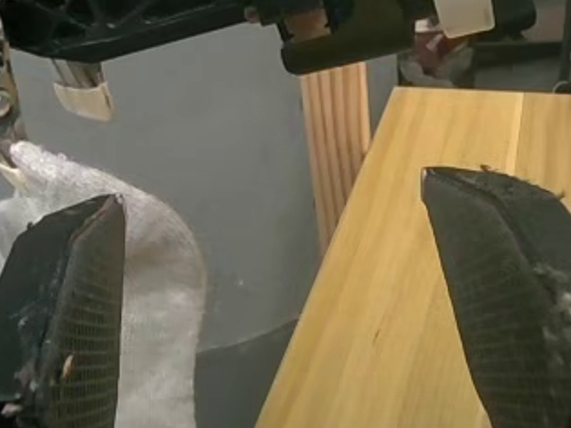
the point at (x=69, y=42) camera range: 6.0 inches.
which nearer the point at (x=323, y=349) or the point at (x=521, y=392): The point at (x=521, y=392).
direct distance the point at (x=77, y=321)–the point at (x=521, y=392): 1.9 inches.
